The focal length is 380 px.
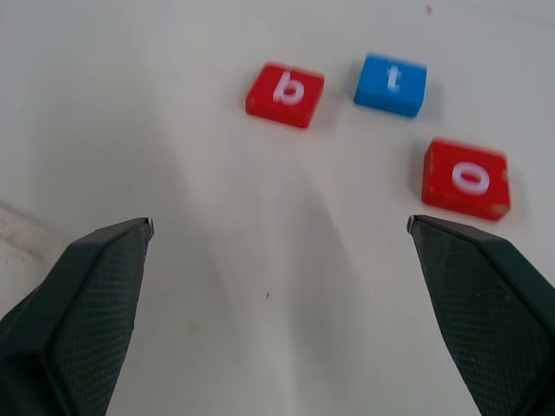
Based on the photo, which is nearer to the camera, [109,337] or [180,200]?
[109,337]

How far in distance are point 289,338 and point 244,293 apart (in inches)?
0.86

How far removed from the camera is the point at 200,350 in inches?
4.63

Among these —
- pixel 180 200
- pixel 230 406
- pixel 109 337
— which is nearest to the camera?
pixel 109 337

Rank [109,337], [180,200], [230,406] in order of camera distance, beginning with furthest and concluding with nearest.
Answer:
[180,200] → [230,406] → [109,337]

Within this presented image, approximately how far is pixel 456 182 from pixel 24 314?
0.15 m

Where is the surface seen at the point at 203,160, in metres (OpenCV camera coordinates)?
(-0.033, -0.021, 0.165)

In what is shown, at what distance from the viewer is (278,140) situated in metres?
0.17

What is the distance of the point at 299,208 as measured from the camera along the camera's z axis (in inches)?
6.06

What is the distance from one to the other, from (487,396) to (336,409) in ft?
0.16

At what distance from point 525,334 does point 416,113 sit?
135 mm

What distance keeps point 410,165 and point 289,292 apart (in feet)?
0.26

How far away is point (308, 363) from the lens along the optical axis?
0.12m

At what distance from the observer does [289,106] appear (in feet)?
0.57

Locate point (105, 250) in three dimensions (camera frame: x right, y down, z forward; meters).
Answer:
(-0.035, 0.009, 0.074)

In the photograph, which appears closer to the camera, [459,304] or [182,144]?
[459,304]

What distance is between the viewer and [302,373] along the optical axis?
0.12m

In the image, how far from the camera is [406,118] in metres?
0.18

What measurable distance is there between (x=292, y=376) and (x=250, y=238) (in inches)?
2.05

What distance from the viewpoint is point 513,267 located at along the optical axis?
7.0 cm

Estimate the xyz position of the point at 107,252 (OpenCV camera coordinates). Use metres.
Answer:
(-0.034, 0.009, 0.075)

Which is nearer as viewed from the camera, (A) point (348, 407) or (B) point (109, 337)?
(B) point (109, 337)

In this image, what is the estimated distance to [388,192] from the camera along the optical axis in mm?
157
